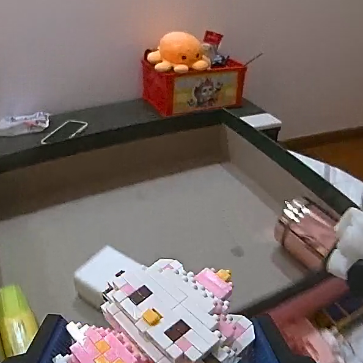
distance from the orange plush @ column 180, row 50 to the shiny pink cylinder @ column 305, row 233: 39 inches
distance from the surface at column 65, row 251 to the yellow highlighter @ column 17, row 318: 3 inches
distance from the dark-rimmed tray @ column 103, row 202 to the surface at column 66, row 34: 39 inches
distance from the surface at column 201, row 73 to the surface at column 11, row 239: 41 inches
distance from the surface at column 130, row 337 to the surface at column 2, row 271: 9 inches
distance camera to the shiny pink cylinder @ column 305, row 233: 11 inches
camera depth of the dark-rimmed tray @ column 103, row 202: 14 inches
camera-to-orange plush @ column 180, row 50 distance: 46 inches
